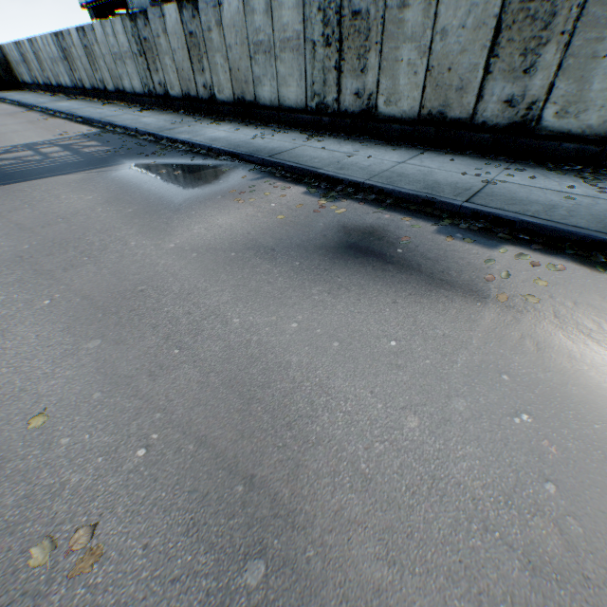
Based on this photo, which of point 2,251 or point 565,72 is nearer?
point 2,251

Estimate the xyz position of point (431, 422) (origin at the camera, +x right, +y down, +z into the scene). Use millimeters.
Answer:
(979, 913, 2328)

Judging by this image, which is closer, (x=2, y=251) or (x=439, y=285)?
(x=439, y=285)

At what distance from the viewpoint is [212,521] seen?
1900 mm

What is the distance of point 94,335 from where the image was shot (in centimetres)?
323

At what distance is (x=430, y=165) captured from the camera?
6.46 meters

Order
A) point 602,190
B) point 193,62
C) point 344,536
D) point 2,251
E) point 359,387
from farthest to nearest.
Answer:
1. point 193,62
2. point 602,190
3. point 2,251
4. point 359,387
5. point 344,536

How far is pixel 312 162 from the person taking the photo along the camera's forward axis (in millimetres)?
6992

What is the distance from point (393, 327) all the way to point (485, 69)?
253 inches

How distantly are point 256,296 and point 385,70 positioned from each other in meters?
7.18

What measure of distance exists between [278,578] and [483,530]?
4.02 feet

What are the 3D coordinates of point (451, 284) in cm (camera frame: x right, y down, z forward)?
(178, -23, 363)

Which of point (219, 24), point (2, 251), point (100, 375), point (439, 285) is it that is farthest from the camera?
point (219, 24)

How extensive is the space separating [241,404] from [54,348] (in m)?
2.15

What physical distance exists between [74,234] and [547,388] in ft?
21.9

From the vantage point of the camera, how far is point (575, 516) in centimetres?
184

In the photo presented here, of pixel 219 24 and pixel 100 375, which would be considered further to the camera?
pixel 219 24

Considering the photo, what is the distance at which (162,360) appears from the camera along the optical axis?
9.56 ft

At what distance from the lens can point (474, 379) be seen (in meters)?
2.60

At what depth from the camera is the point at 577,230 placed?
160 inches

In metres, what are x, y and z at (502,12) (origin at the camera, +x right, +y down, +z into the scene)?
(3.65, -5.34, 5.57)

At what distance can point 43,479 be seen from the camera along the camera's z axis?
213 cm

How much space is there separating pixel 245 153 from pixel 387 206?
4.47 meters
